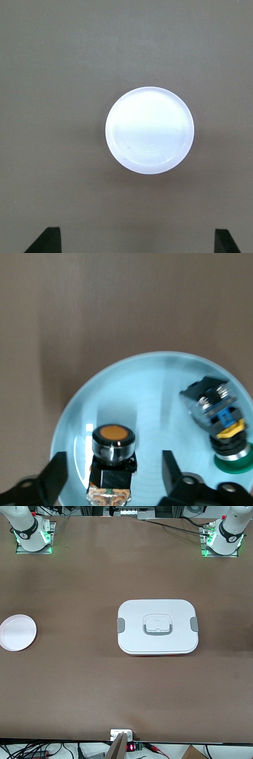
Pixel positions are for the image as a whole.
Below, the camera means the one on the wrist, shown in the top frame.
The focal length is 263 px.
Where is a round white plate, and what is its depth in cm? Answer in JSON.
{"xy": [149, 130], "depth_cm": 55.9}
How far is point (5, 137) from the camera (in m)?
0.555
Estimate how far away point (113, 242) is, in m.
0.603
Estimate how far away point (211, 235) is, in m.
0.607
